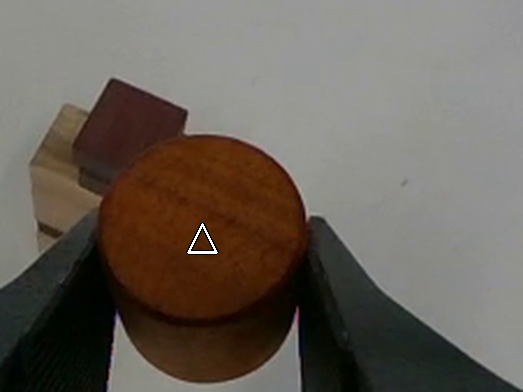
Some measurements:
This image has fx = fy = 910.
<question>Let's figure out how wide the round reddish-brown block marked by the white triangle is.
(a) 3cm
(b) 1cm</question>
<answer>(a)</answer>
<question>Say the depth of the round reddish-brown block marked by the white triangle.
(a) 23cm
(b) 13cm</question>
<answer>(b)</answer>
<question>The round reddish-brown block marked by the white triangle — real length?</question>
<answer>4cm.</answer>
